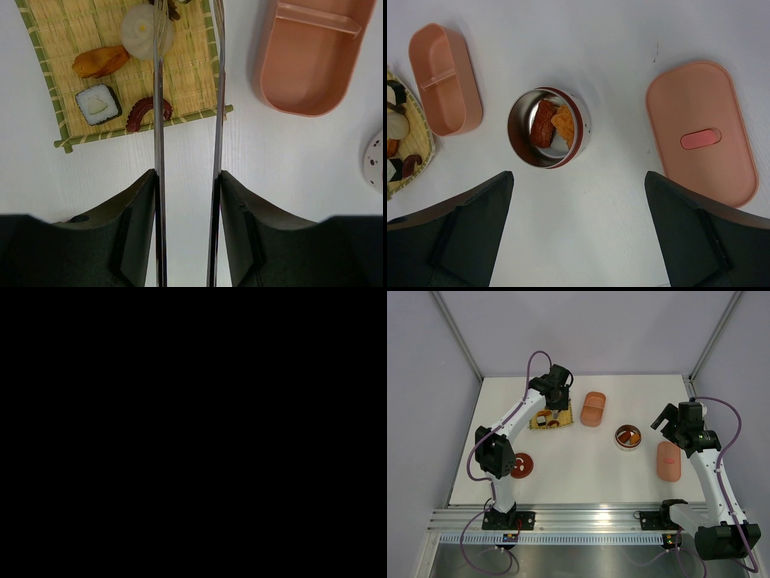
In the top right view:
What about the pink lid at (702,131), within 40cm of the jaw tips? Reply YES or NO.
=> YES.
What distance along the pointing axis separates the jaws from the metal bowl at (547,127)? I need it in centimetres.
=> 16.7cm.
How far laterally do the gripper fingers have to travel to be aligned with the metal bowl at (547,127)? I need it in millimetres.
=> 47mm left.
